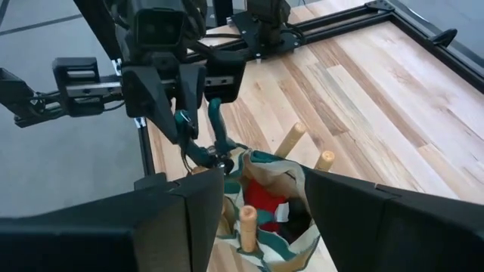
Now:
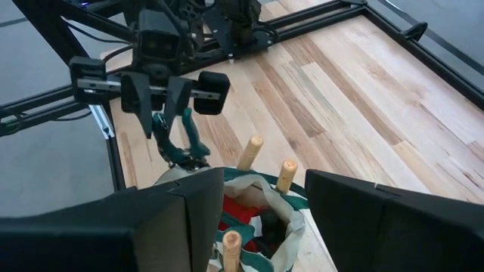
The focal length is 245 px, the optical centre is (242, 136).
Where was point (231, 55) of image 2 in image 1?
[258, 55]
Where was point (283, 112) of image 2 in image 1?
[308, 110]
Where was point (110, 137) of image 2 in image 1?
[141, 126]
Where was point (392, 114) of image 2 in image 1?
[417, 117]
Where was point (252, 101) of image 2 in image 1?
[278, 99]
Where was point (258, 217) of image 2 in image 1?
[286, 204]
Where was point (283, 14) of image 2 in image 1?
[311, 18]
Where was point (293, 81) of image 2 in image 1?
[318, 82]
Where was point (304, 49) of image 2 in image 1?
[330, 52]
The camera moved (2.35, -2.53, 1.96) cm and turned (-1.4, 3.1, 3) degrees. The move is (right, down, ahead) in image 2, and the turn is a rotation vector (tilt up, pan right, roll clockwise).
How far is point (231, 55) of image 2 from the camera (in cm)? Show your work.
In image 1: (258, 55)
Lens distortion: small
Without the rotation = (258, 55) rotated by (1.4, -3.1, -3) degrees = (240, 48)
Parallax in x = 240 - 231 = 9 px, too small to triangulate
Depth: about 59.9 cm
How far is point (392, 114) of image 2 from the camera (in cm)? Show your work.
In image 1: (417, 117)
Lens distortion: small
Without the rotation = (417, 117) rotated by (1.4, -3.1, -3) degrees = (397, 103)
Parallax in y = 103 - 114 = -11 px
Pixels from centre = 103 - 136 = -33 px
Depth = (focal length * move down - pixels from centre * move ahead) / parallax = (245 * (-2.53) - (-33) * 1.96) / (-11) = (-619.85 - (-64.68)) / (-11) = -555.17 / (-11) = 50.5 cm
